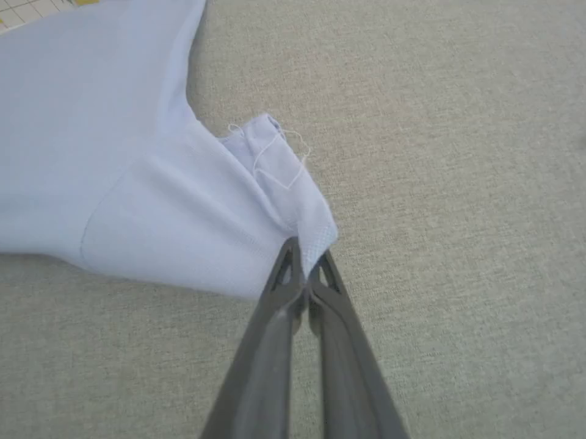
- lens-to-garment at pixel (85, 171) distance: 193 millimetres
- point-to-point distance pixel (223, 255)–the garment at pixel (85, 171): 116 millimetres
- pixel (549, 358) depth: 147 millimetres
